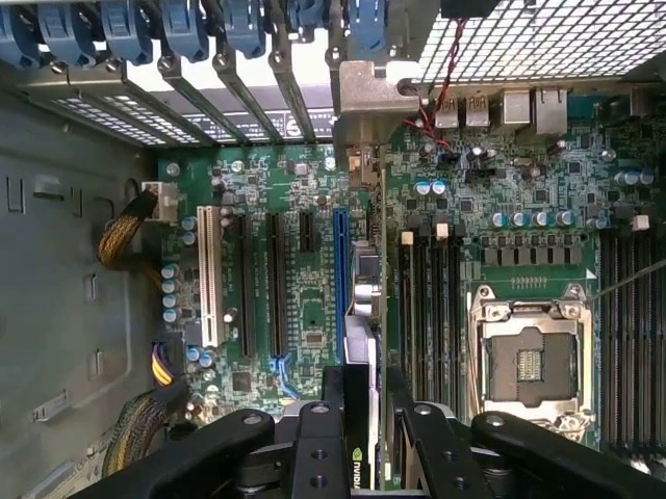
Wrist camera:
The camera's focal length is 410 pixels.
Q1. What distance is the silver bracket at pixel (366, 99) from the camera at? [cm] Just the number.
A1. 12.5

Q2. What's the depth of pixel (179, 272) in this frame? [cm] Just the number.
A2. 25.8

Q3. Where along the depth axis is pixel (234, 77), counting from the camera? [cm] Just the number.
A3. 15.4

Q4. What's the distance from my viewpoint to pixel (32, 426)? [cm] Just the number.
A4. 16.5

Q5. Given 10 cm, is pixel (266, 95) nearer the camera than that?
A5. no

